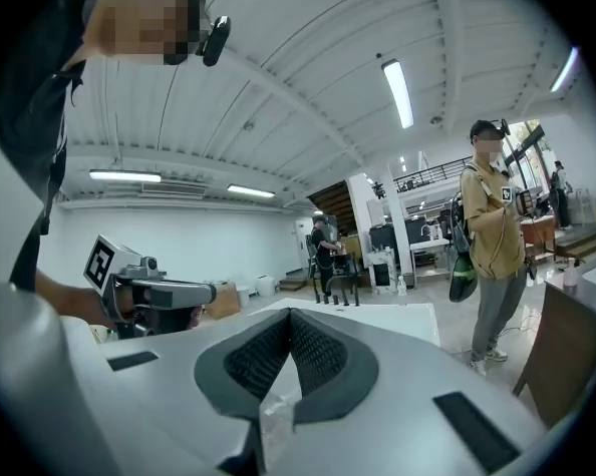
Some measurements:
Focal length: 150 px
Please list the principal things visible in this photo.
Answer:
The view includes gripper jaws, a hand-held device bearing a square black-and-white marker, several people, ceiling lights, tables and a staircase.
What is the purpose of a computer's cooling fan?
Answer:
A cooling fan moves air through the computer to carry heat away from its components.
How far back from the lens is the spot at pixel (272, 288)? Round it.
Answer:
3.9 meters
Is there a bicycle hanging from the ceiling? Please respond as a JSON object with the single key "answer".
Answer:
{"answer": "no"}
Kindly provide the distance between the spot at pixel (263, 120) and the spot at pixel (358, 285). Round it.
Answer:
3.5 meters
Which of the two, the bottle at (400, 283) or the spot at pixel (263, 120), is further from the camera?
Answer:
The spot at pixel (263, 120)
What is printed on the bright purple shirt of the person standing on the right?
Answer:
The shirt is tan, not purple.
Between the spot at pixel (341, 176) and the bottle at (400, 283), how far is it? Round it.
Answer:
2.9 meters
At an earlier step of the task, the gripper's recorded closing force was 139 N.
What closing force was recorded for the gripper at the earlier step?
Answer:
139 N
